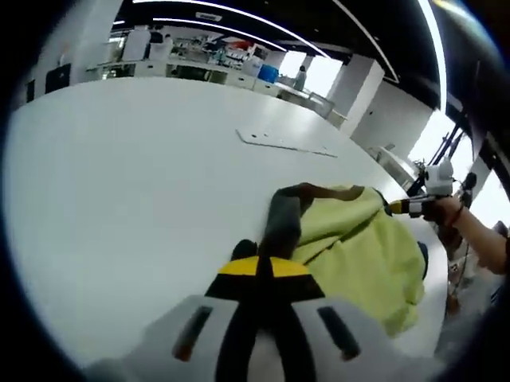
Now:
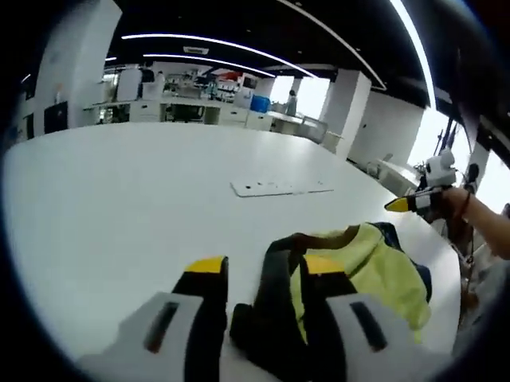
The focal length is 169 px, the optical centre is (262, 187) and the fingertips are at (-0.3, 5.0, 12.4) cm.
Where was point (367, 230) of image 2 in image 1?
[371, 193]
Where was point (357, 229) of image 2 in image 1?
[362, 189]
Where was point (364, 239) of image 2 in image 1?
[368, 199]
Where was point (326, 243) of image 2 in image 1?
[333, 194]
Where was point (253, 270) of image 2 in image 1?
[259, 210]
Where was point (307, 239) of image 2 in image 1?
[314, 189]
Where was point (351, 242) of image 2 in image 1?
[357, 199]
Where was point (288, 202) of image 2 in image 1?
[292, 156]
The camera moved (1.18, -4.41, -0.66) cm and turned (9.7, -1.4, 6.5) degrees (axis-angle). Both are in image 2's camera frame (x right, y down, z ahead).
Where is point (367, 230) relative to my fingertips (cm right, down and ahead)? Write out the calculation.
Same point in image 1: (371, 193)
Lens distortion: too large to triangulate
Depth by eye ≈ 23.2 cm
Right of the camera ≈ 17.4 cm
Down from the camera ≈ 7.1 cm
From the fingertips = (right, down, depth) − fingertips = (17.4, 7.1, 23.2) − (-0.3, 5.0, 12.4) = (17.7, 2.1, 10.8) cm
Is that point where the fingertips would close? no
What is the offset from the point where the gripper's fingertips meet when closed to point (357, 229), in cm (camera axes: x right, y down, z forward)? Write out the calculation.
Same point in image 1: (362, 189)
Lens distortion: too large to triangulate
Depth by eye ≈ 23.6 cm
Right of the camera ≈ 15.4 cm
Down from the camera ≈ 6.9 cm
From the fingertips = (right, down, depth) − fingertips = (15.4, 6.9, 23.6) − (-0.3, 5.0, 12.4) = (15.7, 1.9, 11.2) cm
Is that point where the fingertips would close? no
